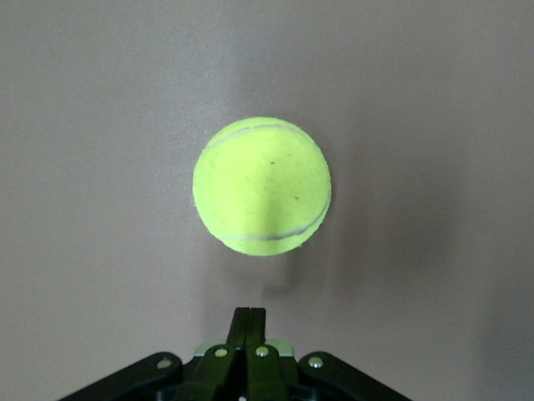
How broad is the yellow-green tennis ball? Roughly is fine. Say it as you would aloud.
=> seven centimetres
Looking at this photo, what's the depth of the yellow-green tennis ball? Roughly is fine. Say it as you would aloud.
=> fourteen centimetres
